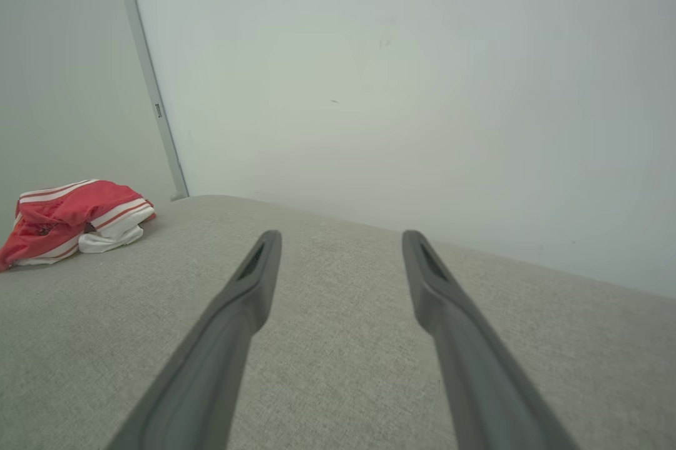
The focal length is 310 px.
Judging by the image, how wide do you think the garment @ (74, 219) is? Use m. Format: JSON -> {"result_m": 0.092}
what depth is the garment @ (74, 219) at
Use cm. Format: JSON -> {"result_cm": 37.6}
